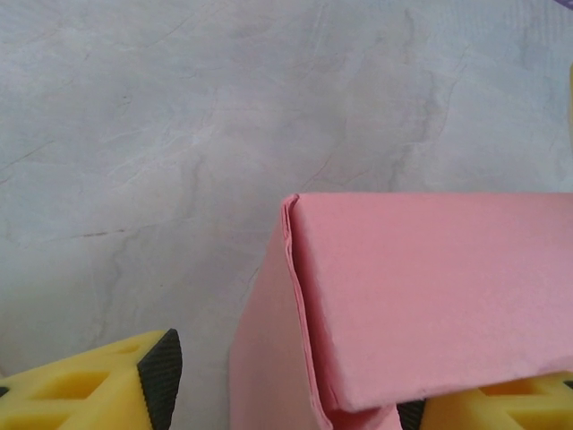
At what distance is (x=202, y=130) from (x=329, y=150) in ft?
0.255

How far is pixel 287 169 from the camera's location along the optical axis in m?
0.205

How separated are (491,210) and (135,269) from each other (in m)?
0.138

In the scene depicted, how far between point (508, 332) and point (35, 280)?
165mm

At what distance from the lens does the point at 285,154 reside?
21.1 centimetres

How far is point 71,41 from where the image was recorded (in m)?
0.221

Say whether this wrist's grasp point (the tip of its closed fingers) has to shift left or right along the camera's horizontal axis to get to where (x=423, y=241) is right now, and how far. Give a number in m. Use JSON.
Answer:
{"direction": "right", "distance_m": 0.028}

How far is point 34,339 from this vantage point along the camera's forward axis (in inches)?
5.25

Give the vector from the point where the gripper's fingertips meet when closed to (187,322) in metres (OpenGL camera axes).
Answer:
(-0.041, -0.010, -0.056)

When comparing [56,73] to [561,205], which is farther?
[56,73]

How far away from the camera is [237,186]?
19.1cm

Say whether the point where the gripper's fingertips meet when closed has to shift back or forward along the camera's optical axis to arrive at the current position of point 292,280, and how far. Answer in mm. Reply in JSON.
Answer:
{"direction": "back", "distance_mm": 28}

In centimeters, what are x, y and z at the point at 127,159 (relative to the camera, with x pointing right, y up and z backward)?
(-8.1, 3.0, -18.5)

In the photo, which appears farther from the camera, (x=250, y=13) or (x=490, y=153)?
(x=250, y=13)

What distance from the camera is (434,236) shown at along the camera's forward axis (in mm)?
72

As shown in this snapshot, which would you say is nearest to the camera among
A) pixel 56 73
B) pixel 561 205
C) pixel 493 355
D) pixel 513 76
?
pixel 493 355

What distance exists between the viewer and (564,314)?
2.75 inches

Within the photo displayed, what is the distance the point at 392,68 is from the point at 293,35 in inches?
3.35

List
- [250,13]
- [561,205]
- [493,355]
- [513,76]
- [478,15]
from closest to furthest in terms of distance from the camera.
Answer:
[493,355]
[561,205]
[250,13]
[513,76]
[478,15]

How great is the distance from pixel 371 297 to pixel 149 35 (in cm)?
25.2

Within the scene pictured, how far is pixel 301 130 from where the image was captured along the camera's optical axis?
224 mm

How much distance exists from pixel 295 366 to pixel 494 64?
0.371 m

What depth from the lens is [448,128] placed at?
0.259m

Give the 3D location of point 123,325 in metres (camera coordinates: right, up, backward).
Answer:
(-0.065, -0.045, -0.143)

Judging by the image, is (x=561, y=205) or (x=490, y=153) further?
(x=490, y=153)

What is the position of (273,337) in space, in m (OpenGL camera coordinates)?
(-0.002, -0.027, -0.079)

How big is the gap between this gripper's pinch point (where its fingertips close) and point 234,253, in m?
0.083
